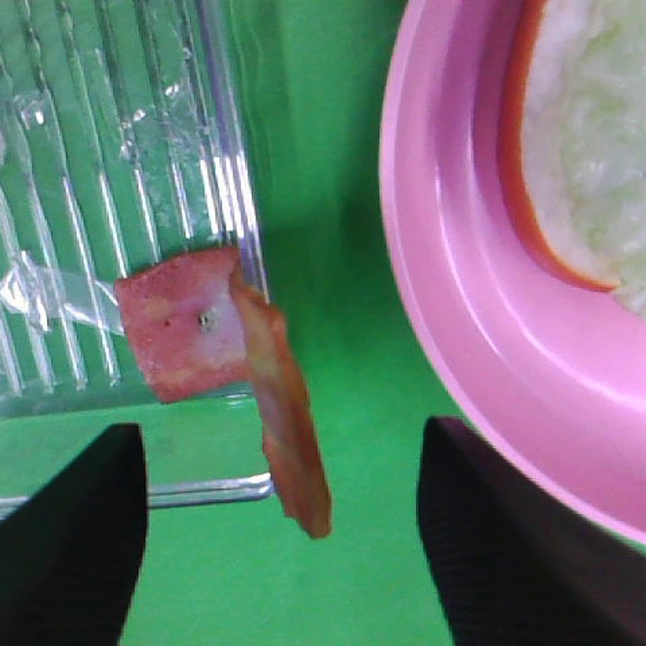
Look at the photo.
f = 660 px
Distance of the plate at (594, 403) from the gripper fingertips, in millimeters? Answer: 106 mm
